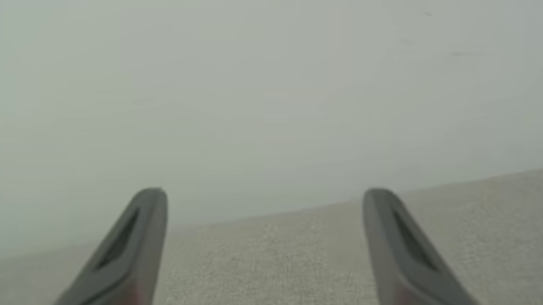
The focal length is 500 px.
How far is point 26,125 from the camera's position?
62.3 cm

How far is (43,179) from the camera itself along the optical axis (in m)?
0.655

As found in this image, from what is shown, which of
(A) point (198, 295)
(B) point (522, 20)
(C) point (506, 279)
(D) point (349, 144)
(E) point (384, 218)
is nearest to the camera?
(E) point (384, 218)

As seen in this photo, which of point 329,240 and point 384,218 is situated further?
point 329,240

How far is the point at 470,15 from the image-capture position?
0.521 meters

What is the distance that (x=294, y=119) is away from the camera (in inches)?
23.09

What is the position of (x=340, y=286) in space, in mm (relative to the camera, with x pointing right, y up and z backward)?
(47, -93, -341)

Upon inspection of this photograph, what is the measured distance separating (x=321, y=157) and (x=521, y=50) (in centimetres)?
24.4

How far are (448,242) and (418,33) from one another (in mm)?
261

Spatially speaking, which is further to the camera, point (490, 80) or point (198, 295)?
point (490, 80)

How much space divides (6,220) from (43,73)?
0.239 metres

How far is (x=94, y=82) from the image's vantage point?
591mm

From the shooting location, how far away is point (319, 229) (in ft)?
1.389

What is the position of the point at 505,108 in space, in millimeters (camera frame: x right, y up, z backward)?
(261, 49, -558)

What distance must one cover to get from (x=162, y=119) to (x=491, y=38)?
380 millimetres

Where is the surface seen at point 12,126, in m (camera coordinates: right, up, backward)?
(-0.333, 0.034, -0.625)

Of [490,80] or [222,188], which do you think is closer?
[490,80]

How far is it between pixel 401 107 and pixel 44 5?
1.379 feet

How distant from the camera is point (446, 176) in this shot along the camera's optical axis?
1.964ft

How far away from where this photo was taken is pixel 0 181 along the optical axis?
0.664 m

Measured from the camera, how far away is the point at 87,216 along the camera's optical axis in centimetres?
67.2

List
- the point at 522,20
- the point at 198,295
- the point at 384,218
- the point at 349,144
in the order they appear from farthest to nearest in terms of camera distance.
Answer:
the point at 349,144 → the point at 522,20 → the point at 198,295 → the point at 384,218

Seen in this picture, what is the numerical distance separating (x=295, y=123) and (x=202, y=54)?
0.133 meters
